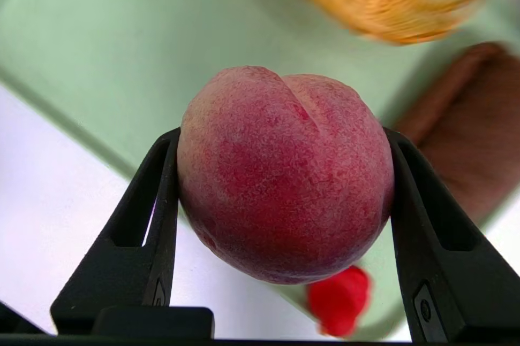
The peach: which way does the green tray seen at (106, 36) have to move to get there, right or left?
(A) left
(B) right
Answer: (B) right
quick depth q: does the green tray seen at (106, 36) need to go farther from the cam or closer to the cam to get to the peach?
(A) farther
(B) closer
Answer: (B) closer
Is a gripper opening of 110 mm too small to fit around the peach?
(A) Yes
(B) No
Answer: (B) No
Is the peach closer to the camera or farther from it than the brown cloth seen at (484, 123)?
(A) farther
(B) closer
Answer: (B) closer
